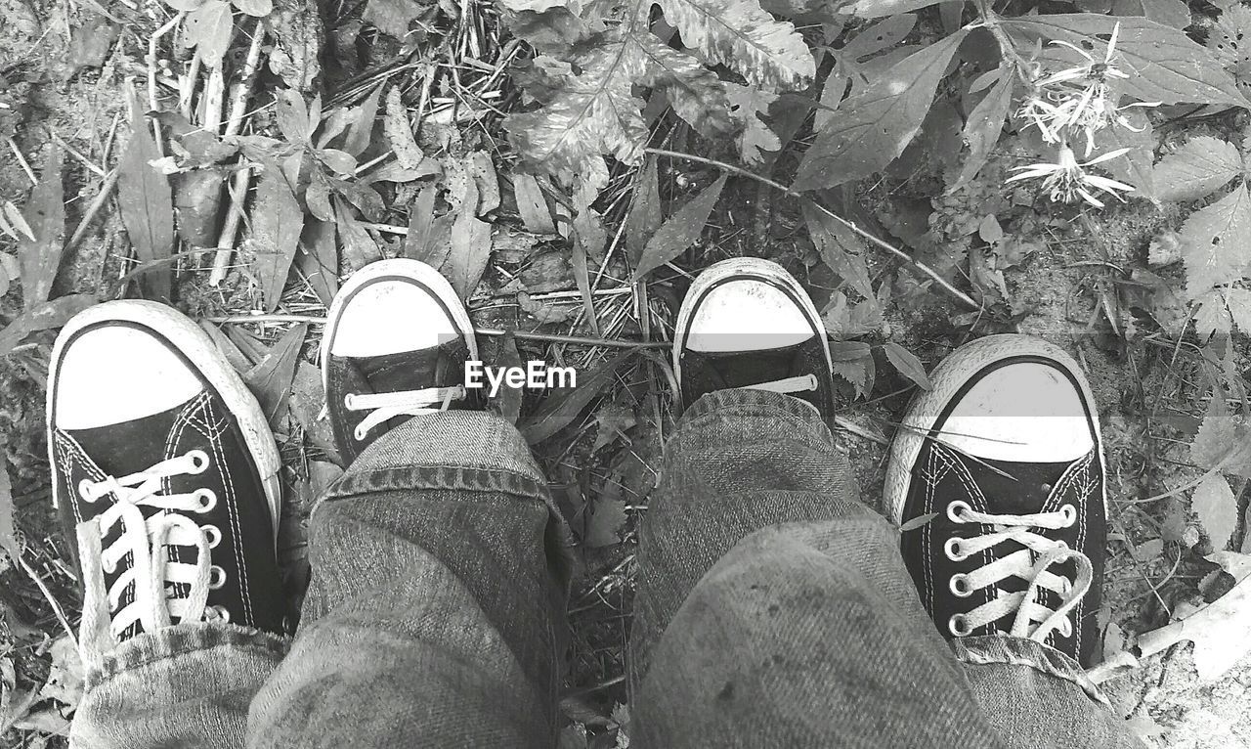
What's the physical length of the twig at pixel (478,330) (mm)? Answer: 228
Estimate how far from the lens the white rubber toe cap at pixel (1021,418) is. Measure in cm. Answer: 45.5
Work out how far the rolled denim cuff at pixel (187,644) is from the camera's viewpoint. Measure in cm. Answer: 38.7
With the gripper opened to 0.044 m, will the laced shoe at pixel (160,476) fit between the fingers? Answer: no
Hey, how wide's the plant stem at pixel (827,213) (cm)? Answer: 0.3
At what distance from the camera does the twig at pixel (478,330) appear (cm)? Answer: 44.3
